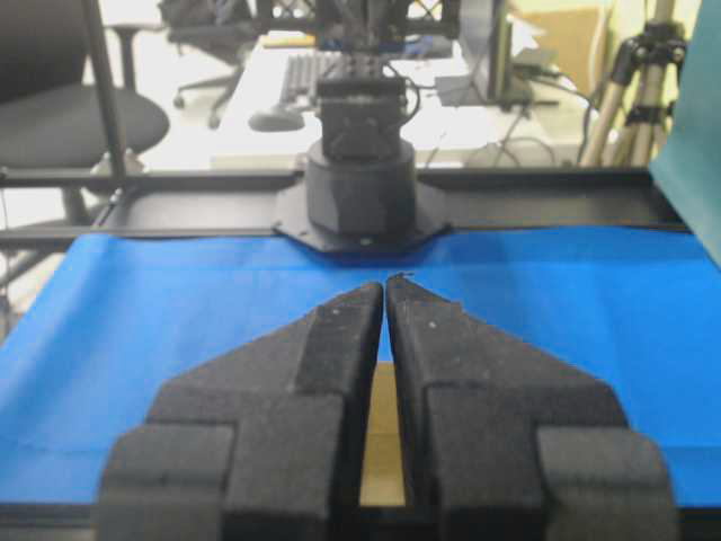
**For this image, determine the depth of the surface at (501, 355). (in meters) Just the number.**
0.106

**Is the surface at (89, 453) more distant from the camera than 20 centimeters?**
Yes

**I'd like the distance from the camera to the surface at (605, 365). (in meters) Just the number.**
0.583

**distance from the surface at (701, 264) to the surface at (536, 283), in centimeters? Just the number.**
17.1

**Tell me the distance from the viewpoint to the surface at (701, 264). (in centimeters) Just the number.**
71.8

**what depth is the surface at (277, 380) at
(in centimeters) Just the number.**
9.6

